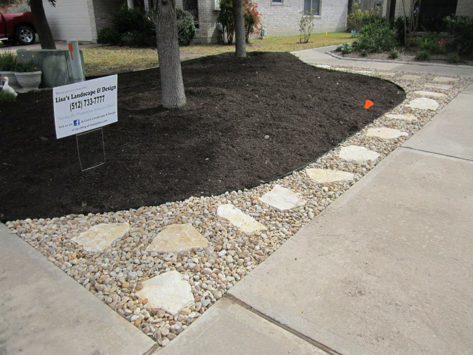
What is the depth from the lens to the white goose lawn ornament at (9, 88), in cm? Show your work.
Edges: (3, 76), (15, 97)
True size across the line of sight ~ 42.4 cm
Size in the image = sqrt((15 - 3)**2 + (97 - 76)**2) = 24 px
Focal length ~ 380 px
Distance = focal length * true size / size in the image = 380 * 42.4 / 24 = 671.3 cm
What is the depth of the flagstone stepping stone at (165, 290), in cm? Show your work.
Edges: (146, 305), (188, 281)
True size across the line of sight ~ 29.6 cm
Size in the image = sqrt((188 - 146)**2 + (305 - 281)**2) = 48 px
Distance = focal length * true size / size in the image = 380 * 29.6 / 48 = 234.3 cm
